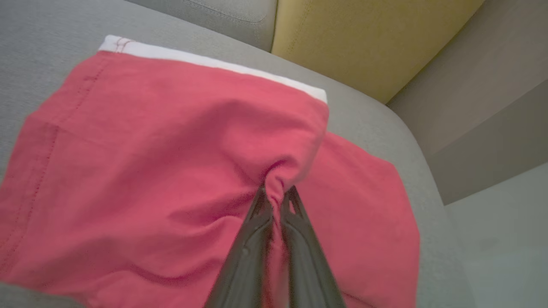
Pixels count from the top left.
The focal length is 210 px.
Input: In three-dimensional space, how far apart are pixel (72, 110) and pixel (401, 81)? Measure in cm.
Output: 55.1 cm
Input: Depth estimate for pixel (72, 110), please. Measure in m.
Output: 0.160 m
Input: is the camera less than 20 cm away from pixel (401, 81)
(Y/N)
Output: N
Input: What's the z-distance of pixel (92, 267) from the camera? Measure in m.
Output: 0.118 m
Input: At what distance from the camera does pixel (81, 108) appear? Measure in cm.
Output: 16.3 cm
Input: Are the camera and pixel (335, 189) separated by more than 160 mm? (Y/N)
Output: Y
